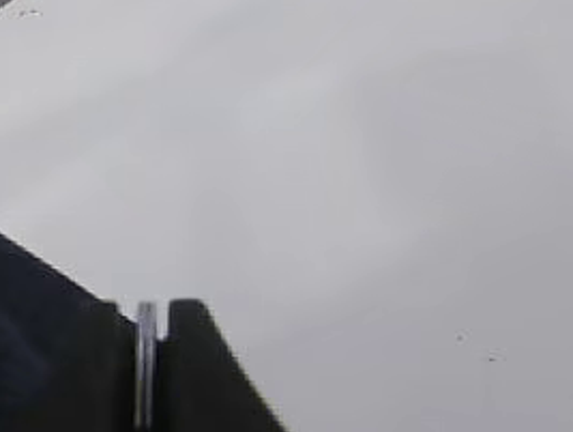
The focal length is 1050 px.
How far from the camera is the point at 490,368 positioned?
326 millimetres

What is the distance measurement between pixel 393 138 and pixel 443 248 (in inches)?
2.66

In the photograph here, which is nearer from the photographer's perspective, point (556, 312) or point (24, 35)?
point (556, 312)

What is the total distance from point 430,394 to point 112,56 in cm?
33.1

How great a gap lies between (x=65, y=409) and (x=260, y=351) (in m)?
0.281

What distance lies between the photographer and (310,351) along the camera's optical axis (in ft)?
1.183

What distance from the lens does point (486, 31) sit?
0.443 meters

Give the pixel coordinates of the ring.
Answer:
[147, 342]

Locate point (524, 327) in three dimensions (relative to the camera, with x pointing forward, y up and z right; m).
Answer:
(0.331, -0.033, 0.070)

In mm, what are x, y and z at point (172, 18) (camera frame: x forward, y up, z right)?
(589, 112, -64)

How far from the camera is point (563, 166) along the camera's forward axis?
371 millimetres

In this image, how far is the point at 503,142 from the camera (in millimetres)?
393

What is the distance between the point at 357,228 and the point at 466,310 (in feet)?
0.206

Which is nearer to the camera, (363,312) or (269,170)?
(363,312)

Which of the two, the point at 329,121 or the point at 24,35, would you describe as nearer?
the point at 329,121

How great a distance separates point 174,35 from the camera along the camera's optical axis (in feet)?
1.883

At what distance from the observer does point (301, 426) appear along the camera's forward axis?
340 millimetres

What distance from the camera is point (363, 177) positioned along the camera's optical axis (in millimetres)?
413
